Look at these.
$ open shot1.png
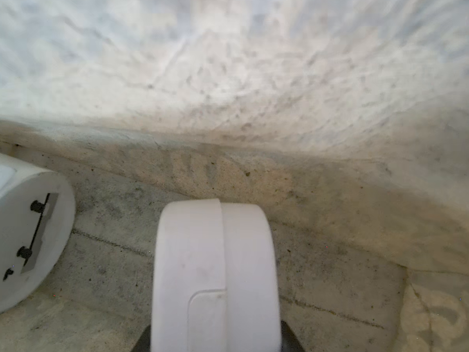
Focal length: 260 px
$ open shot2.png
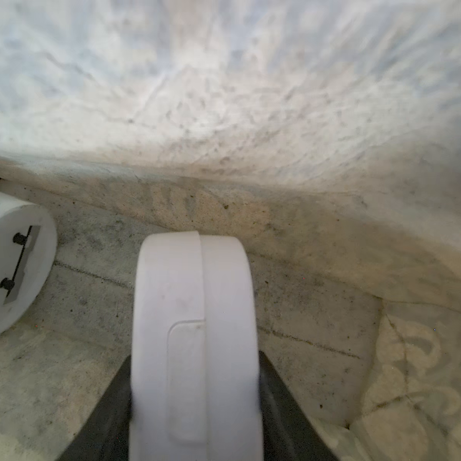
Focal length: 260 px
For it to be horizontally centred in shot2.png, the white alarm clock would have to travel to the right.
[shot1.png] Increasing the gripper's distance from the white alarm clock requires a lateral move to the right.
